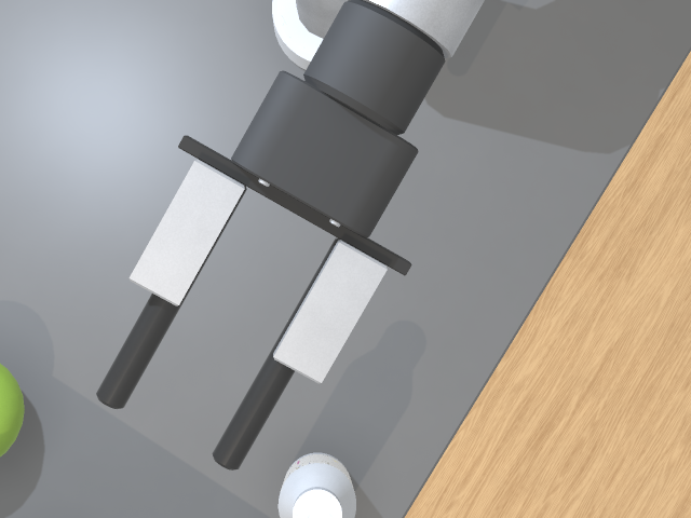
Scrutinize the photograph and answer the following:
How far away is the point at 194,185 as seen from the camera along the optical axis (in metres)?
0.414

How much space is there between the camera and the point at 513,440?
5.014ft

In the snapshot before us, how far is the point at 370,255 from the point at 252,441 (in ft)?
0.316

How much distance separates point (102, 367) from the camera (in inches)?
29.52

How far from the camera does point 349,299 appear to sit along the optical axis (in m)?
0.424

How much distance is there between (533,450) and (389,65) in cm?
121.6

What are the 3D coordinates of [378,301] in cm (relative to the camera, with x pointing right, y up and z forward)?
(2.5, -3.2, 76.1)

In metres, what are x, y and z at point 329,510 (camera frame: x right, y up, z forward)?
(-0.009, -0.151, 0.600)

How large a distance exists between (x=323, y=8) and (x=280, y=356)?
335mm

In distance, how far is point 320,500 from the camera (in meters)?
0.601

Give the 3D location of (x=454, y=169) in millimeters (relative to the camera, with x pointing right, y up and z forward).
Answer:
(84, 69, 774)

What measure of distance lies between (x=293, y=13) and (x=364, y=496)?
36.4 cm

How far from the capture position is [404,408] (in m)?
0.752

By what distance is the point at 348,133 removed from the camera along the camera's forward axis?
41.2 cm

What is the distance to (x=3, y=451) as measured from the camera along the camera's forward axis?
700 mm

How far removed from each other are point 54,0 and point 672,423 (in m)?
1.144

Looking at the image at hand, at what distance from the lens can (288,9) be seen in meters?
0.749

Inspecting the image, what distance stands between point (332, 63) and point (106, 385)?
0.545 feet
